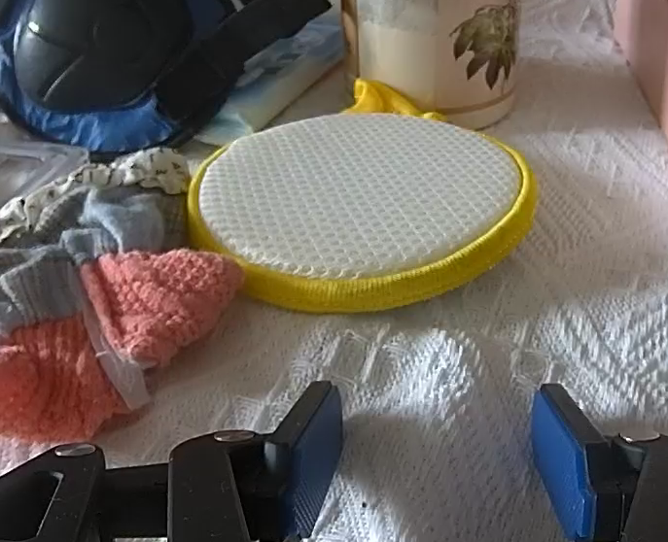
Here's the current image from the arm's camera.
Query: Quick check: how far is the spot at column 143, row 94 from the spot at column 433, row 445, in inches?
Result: 7.4 inches
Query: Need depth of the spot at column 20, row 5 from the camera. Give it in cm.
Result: 29.3 centimetres
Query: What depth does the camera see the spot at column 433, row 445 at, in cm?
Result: 16.1 centimetres
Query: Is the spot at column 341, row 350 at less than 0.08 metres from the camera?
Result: no
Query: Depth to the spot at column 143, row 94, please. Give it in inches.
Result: 11.0 inches
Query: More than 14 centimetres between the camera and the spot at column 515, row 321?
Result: yes
